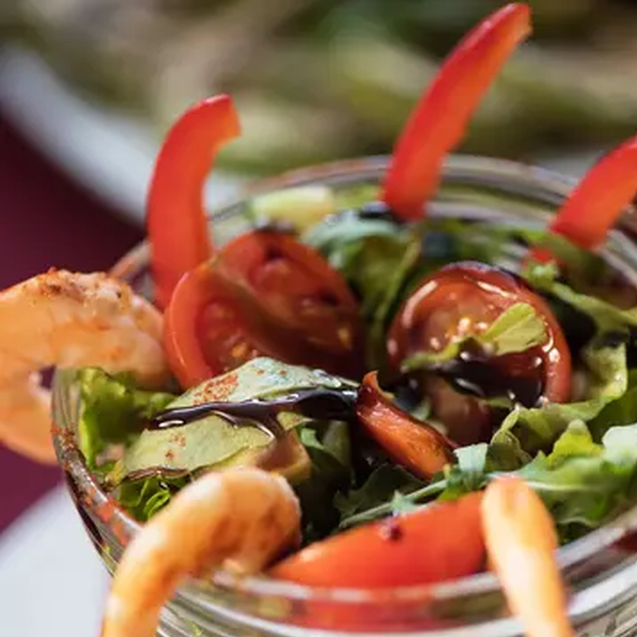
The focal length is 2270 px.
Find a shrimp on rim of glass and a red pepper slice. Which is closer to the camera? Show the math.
Shrimp on rim of glass: at (195, 550), depth ≈ 35.3 cm
Red pepper slice: at (186, 191), depth ≈ 42.0 cm
Comparison: 35.3 < 42.0
Closer: shrimp on rim of glass
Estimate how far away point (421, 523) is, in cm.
35.6
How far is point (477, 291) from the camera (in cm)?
41.5
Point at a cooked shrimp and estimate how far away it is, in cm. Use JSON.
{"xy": [532, 577], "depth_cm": 33.8}
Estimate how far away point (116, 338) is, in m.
0.403
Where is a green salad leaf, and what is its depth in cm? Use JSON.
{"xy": [218, 430], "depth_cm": 38.3}
